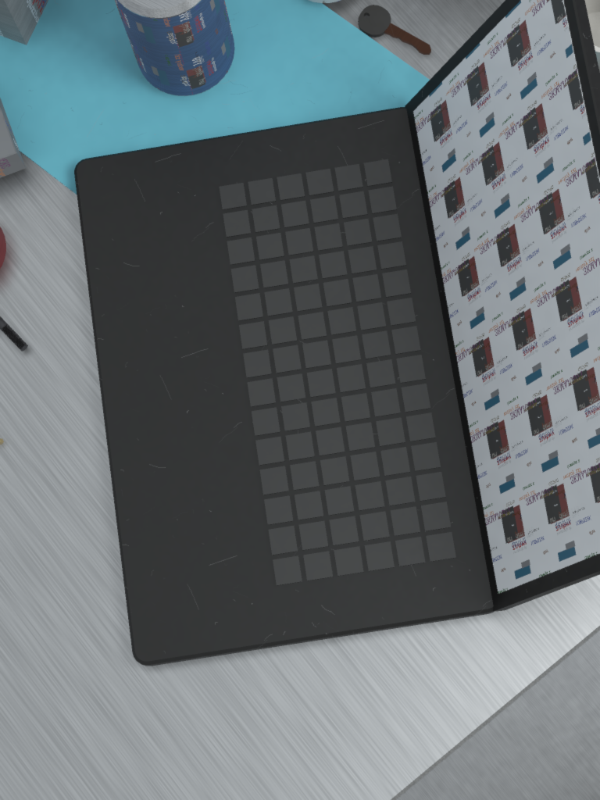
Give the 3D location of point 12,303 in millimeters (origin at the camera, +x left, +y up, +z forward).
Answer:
(188, 63, 1121)

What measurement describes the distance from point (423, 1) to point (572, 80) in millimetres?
247

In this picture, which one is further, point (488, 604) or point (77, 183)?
point (77, 183)

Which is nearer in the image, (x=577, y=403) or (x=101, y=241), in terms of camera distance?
(x=577, y=403)

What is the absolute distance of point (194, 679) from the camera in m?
1.05

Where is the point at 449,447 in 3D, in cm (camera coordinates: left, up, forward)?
(-9.3, -2.9, 106.4)

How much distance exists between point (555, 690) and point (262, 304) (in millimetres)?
740

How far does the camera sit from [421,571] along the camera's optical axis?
3.435 feet

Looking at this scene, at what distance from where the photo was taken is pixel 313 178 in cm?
111.2

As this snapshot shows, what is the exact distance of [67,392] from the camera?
110.4 centimetres

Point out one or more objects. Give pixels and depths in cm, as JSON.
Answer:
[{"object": "key", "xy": [384, 26], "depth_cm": 114.7}]

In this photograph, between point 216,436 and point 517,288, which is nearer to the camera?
point 517,288

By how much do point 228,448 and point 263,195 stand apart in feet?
0.55

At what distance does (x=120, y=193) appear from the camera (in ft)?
3.67

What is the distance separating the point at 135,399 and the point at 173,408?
0.03 meters

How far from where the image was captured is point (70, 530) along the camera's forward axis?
1082mm

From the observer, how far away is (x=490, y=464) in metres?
1.03

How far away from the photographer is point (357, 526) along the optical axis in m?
1.06
